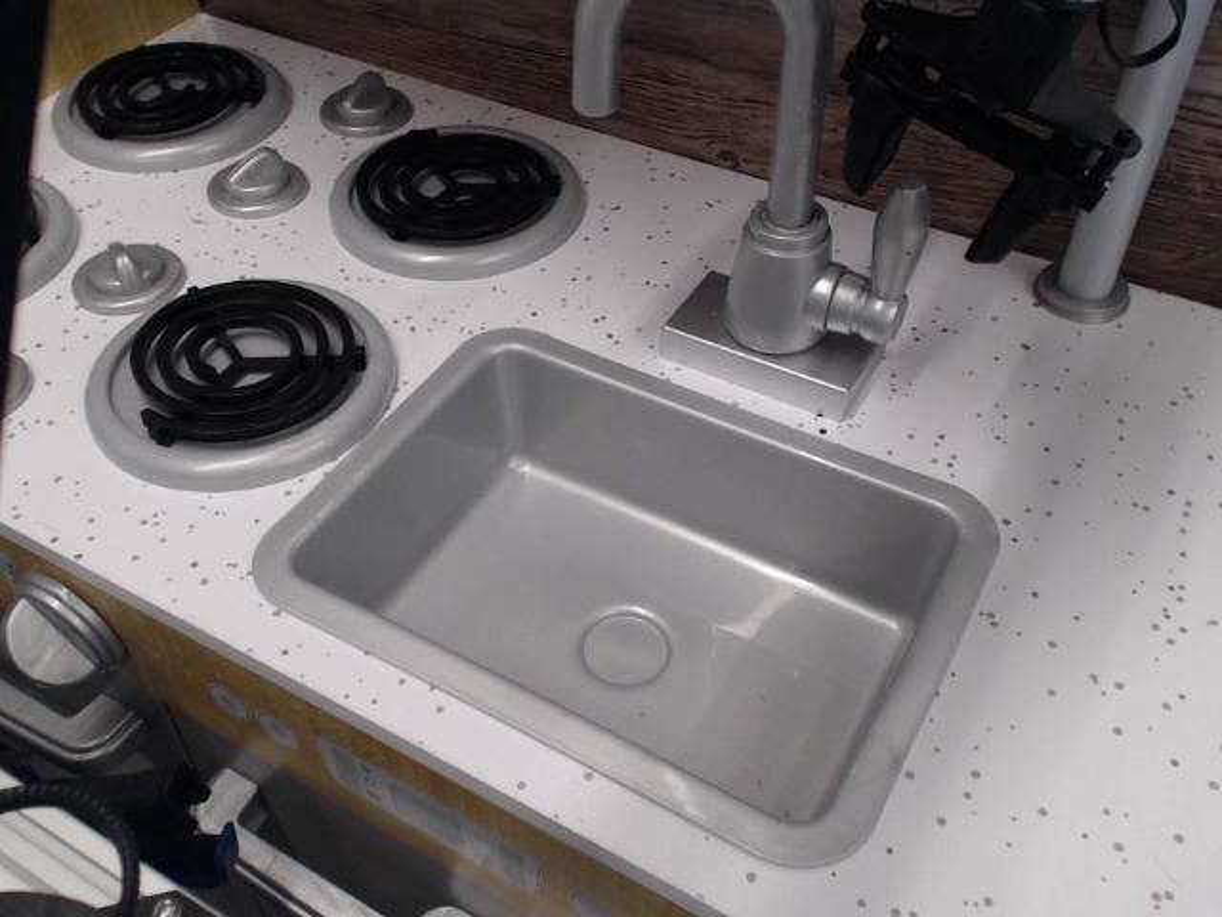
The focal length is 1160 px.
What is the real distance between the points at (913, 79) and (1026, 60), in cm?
4.9
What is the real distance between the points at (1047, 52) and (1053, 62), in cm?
0.6
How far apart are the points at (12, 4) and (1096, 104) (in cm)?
35.9
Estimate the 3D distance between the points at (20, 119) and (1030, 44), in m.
0.324
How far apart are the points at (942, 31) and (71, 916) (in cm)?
36.9
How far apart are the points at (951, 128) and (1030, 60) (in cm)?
4.4
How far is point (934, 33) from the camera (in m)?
0.398
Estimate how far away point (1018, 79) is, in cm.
37.6
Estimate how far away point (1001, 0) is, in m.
0.361
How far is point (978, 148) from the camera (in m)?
0.410
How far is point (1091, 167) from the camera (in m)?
0.395
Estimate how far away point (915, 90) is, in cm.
40.9
